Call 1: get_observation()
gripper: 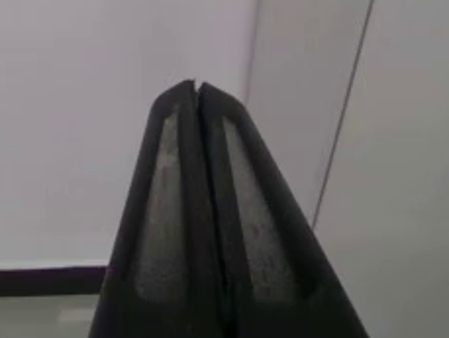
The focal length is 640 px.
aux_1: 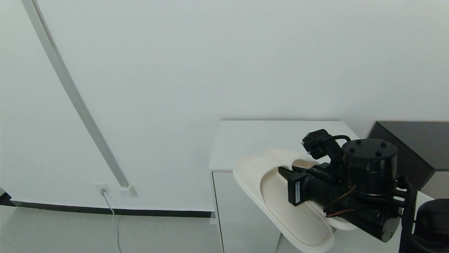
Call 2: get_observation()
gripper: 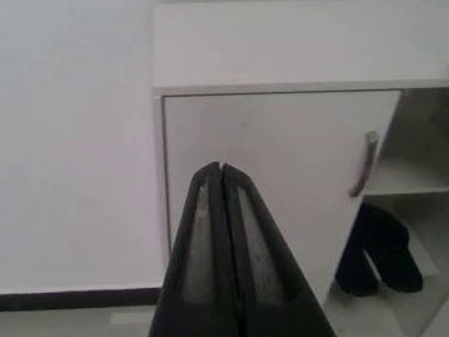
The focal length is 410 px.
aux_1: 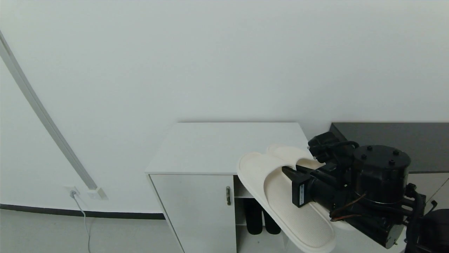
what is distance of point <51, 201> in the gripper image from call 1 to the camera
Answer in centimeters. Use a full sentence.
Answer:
Relative to the camera, point <51, 201> in the gripper image from call 1 sits at a depth of 96.1 centimetres.
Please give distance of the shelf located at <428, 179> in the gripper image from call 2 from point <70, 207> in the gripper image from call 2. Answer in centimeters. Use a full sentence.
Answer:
The distance separating the shelf located at <428, 179> in the gripper image from call 2 and point <70, 207> in the gripper image from call 2 is roughly 67.5 centimetres.
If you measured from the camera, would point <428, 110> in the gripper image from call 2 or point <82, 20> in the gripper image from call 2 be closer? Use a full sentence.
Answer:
Of point <428, 110> in the gripper image from call 2 and point <82, 20> in the gripper image from call 2, the shallower in depth is point <82, 20> in the gripper image from call 2.
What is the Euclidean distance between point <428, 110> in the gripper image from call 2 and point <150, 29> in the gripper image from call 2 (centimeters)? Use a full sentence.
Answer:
The straight-line distance between point <428, 110> in the gripper image from call 2 and point <150, 29> in the gripper image from call 2 is 54.7 centimetres.
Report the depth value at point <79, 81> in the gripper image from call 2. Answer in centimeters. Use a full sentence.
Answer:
The camera's distance to point <79, 81> in the gripper image from call 2 comes out to 69.6 centimetres.
